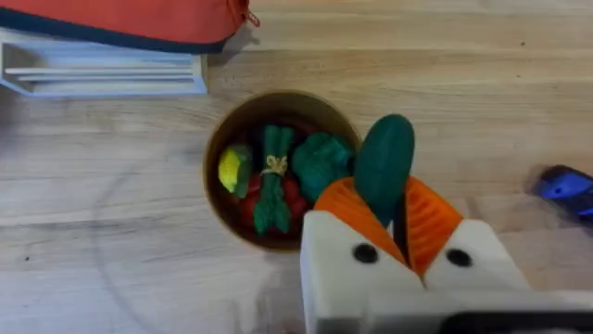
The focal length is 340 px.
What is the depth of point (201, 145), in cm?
37.3
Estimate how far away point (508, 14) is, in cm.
44.5
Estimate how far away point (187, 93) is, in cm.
37.5
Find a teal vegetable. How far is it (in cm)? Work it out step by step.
Pixel: (321, 156)
Edge pixels: (298, 178), (346, 143)
Size in pixels = sqrt((346 - 298)^2 + (178 - 143)^2) = 59 px
True size: about 5.2 cm
Depth = focal length * true size / size in pixels = 340 * 5.2 / 59 = 30.0 cm
